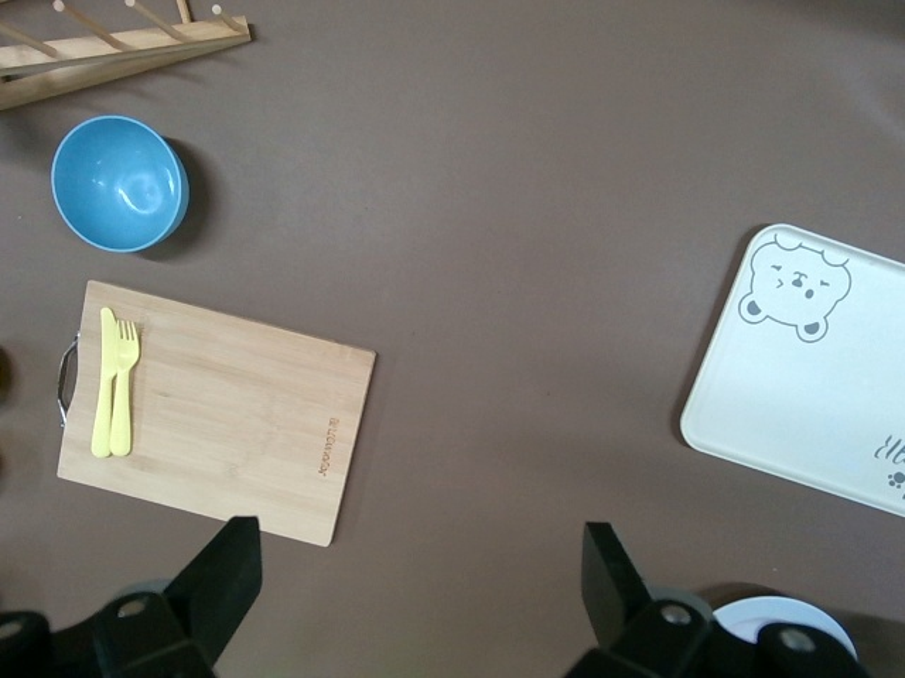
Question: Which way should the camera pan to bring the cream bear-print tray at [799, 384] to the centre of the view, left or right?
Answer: Right

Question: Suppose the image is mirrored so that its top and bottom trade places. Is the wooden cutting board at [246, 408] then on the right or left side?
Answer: Left

